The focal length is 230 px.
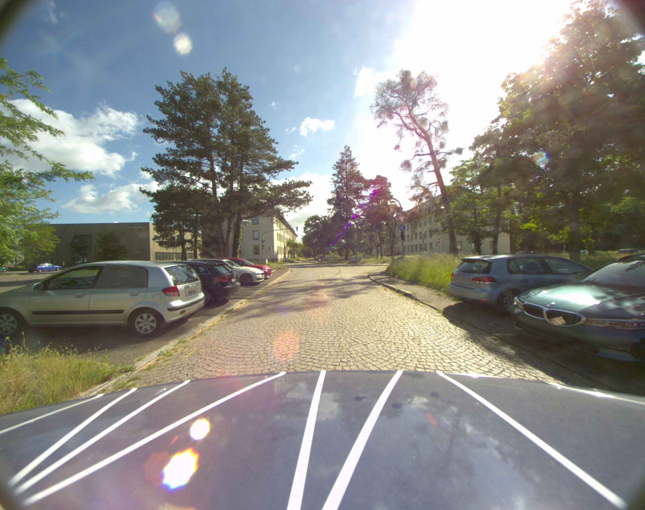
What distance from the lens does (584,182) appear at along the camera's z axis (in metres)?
7.26

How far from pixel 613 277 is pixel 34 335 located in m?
11.5

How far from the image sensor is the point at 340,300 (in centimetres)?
827

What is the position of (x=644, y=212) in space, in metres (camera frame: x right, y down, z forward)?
(87.73, -12.43, 61.94)

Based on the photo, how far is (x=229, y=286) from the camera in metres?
7.54

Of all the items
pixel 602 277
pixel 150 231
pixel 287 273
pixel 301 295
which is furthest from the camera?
pixel 150 231

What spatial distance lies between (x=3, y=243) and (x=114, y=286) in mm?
1984

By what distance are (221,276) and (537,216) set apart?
982 inches

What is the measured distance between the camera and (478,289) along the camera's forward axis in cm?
566

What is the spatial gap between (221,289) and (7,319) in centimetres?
394

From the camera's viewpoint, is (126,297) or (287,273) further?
(287,273)

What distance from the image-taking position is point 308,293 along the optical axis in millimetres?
9926

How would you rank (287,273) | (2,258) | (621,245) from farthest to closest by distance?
(621,245), (287,273), (2,258)

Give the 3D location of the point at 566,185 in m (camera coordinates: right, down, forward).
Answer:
(8.74, -2.59, 8.13)

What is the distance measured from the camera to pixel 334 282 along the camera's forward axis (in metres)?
13.6

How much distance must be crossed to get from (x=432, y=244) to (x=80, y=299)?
64543 millimetres

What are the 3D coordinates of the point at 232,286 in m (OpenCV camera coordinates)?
(-3.12, 0.97, 7.78)

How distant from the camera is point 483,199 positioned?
27.1 m

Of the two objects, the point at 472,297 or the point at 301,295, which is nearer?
the point at 472,297

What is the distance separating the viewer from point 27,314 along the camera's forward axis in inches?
165

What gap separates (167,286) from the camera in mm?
4633

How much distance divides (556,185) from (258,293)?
491 inches

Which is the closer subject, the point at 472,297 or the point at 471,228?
the point at 472,297
